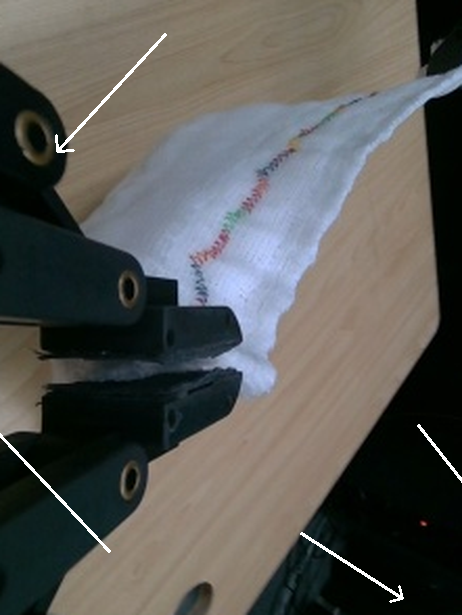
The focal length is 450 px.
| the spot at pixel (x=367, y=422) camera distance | 59.5 centimeters. |
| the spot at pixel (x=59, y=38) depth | 24.2 centimeters. |
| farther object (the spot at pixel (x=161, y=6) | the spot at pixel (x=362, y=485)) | The spot at pixel (x=362, y=485). |
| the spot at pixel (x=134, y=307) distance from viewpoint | 7.0 centimeters. |
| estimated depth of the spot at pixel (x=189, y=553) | 38.3 centimeters. |
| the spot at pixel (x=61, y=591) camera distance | 29.6 centimeters. |
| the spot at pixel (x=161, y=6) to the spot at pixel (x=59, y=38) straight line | 7.5 centimeters. |
